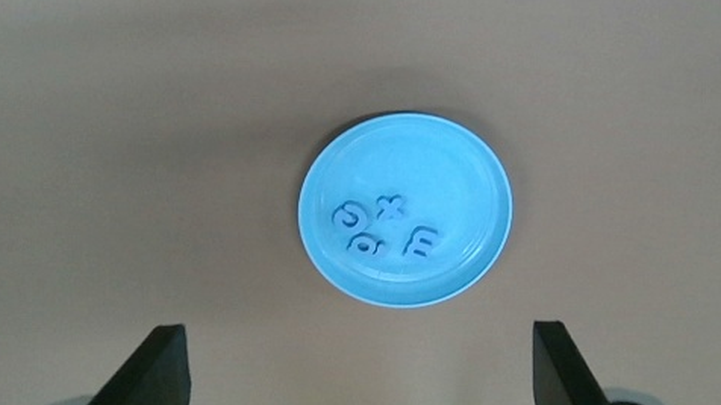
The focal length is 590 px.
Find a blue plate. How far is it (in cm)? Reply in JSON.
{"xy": [406, 199], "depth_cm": 55.5}
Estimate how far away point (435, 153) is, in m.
0.542
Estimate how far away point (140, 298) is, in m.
0.580
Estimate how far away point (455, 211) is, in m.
0.561
